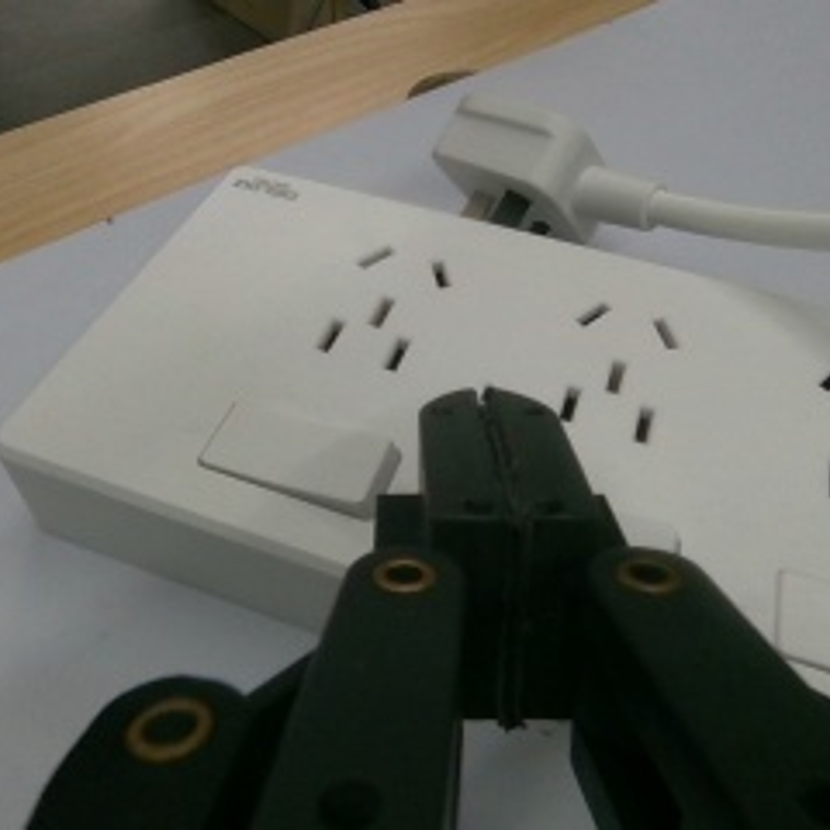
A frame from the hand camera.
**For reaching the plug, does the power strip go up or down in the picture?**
Up

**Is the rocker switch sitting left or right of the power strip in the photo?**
Left

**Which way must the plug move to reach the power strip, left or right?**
Right

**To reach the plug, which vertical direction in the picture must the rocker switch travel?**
Up

